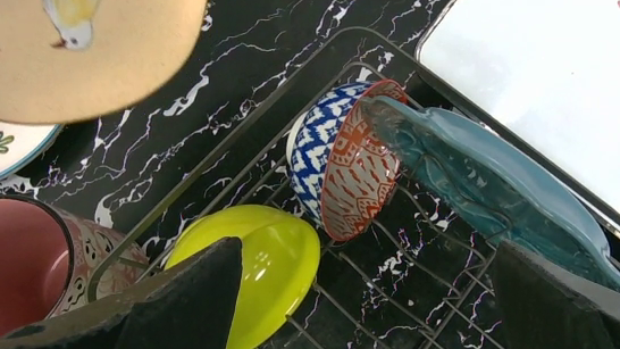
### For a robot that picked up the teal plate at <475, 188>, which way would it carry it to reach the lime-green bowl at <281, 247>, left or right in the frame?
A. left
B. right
A

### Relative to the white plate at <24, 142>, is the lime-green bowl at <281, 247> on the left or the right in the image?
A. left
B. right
B

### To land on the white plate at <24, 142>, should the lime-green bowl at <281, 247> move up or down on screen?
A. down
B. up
B

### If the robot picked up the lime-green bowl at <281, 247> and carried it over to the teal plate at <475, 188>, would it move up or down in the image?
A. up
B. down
A

